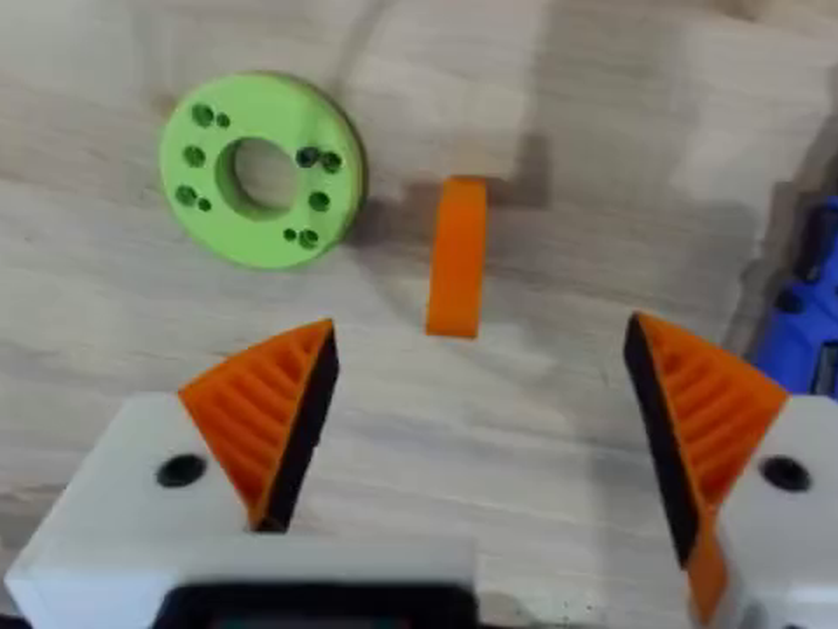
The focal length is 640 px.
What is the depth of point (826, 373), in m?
0.292
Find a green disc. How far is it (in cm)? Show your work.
Location: (266, 107)
Opposite edges: (161, 171), (364, 171)
Apparent size = 364 − 161 = 203 px
Actual size ≈ 9.0 cm
Distance from the camera = focal length × actual size / apparent size = 640 × 9.0 / 203 = 28.4 cm
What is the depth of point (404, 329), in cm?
33.7
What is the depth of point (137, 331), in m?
0.341
